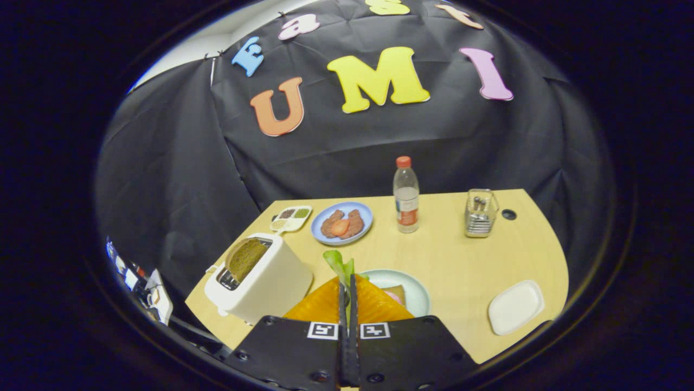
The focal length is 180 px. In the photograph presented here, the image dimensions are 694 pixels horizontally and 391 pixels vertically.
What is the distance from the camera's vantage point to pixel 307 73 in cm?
57.6

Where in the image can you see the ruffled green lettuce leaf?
(339, 263)

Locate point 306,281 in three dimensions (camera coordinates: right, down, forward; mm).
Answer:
(-109, 224, 359)

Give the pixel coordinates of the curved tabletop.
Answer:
(445, 255)

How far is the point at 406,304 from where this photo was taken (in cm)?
27.2

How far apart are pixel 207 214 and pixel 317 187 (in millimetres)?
702

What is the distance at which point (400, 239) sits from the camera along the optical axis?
1.548ft

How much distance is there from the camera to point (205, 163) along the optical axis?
2.348 feet

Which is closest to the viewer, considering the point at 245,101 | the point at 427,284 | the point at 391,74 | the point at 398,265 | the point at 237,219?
the point at 427,284

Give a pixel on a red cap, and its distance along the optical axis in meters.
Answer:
[403, 162], 0.381 meters

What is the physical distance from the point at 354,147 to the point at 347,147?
0.033m

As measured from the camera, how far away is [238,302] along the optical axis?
0.597 ft

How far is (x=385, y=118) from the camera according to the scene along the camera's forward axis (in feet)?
2.078

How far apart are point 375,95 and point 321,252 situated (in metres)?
0.696

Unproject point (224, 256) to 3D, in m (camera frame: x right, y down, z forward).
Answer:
(-0.515, 0.267, 0.521)

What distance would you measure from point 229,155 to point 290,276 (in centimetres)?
96.0

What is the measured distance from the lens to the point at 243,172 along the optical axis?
3.037ft

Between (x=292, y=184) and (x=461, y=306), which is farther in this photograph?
(x=292, y=184)

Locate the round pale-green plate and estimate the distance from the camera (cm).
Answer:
(413, 290), 29.4 cm

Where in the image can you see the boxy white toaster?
(260, 282)

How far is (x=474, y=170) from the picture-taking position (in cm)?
62.9

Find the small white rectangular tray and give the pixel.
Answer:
(515,307)

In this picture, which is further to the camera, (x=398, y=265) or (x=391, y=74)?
(x=391, y=74)
